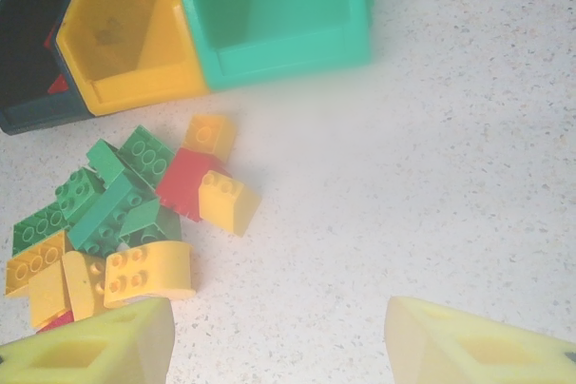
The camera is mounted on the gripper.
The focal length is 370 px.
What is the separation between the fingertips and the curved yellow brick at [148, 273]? 0.159m
